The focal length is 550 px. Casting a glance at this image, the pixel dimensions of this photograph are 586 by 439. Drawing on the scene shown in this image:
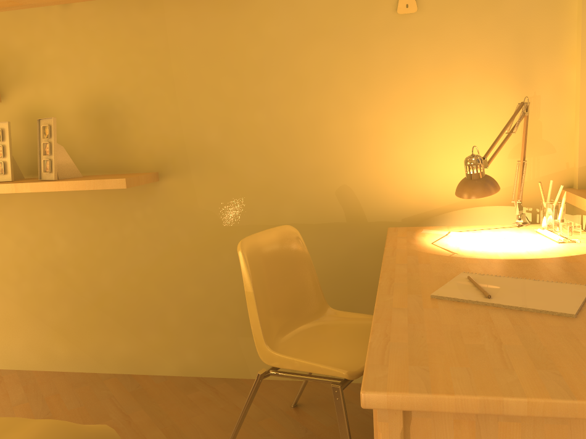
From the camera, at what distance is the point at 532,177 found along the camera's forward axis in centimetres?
215

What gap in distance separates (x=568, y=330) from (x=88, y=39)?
7.29 ft

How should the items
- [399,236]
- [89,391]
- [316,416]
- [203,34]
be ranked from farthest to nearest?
[89,391], [203,34], [316,416], [399,236]

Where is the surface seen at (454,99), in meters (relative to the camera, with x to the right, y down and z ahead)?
(0.64, -0.47, 2.15)

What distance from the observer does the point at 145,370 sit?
8.65 ft

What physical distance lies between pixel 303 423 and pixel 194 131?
1.29m

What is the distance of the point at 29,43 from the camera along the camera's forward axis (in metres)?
2.47

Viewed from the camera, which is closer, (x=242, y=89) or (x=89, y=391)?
(x=242, y=89)

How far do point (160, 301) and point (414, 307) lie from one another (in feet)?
5.34

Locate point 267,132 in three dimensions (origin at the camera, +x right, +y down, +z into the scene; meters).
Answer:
(-0.11, -0.37, 2.32)

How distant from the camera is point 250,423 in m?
2.14

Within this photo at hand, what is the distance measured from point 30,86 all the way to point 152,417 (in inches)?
62.3

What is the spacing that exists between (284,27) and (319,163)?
57 cm

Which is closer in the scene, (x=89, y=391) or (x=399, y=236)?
(x=399, y=236)

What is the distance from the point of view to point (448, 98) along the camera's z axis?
216 cm

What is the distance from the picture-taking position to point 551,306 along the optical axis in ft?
3.75

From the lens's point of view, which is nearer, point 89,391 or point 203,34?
point 203,34

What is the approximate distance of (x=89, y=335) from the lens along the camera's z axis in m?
2.67

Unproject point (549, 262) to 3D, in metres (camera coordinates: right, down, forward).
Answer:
(0.70, 0.12, 1.51)

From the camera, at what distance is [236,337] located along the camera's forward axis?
8.24 feet

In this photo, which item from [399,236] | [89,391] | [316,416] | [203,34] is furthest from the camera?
[89,391]

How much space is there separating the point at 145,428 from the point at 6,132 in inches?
55.6

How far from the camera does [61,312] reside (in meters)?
2.68
